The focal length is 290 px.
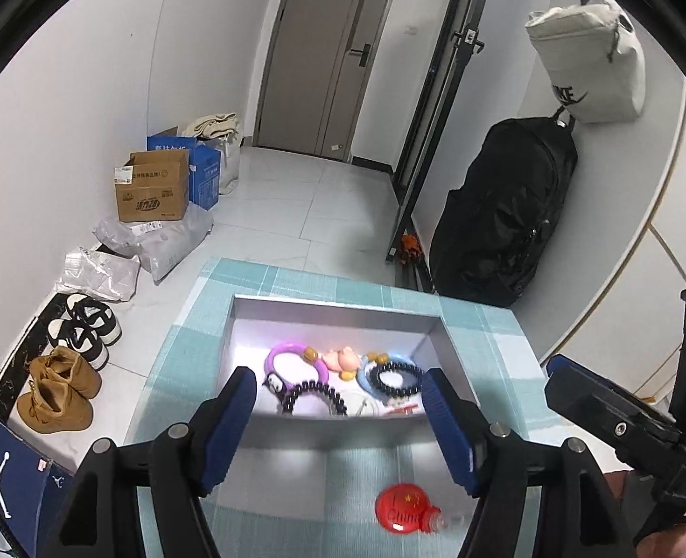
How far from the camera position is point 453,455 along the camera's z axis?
0.072 metres

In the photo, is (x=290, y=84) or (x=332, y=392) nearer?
(x=332, y=392)

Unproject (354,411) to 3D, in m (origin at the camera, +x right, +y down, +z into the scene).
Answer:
(0.010, 0.106, 0.214)

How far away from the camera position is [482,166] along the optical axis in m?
0.517

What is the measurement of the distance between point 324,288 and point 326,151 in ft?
7.374

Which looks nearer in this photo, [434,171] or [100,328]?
[100,328]

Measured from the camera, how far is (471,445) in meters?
0.065

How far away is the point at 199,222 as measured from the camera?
990mm

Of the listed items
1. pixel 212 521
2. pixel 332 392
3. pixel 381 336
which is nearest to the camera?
pixel 212 521

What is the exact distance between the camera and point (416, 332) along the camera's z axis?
10.09 inches

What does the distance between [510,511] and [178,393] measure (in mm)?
228

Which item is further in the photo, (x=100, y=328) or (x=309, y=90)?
(x=309, y=90)

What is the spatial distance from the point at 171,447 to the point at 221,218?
1.297 meters

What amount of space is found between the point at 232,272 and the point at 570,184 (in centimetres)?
61.8

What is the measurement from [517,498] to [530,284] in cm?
60.1

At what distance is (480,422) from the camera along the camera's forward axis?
0.244ft

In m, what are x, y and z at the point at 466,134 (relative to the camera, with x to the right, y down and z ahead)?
(0.485, -0.580, 0.962)

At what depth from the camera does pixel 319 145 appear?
2.265m

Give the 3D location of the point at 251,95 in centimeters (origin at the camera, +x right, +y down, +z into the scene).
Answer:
(-73.4, -152.8, 194.4)

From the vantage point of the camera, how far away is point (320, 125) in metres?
2.162

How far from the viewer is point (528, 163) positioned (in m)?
0.397

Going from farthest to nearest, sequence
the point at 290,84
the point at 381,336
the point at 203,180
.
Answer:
the point at 290,84 > the point at 203,180 > the point at 381,336

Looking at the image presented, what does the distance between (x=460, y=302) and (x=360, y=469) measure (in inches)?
10.87
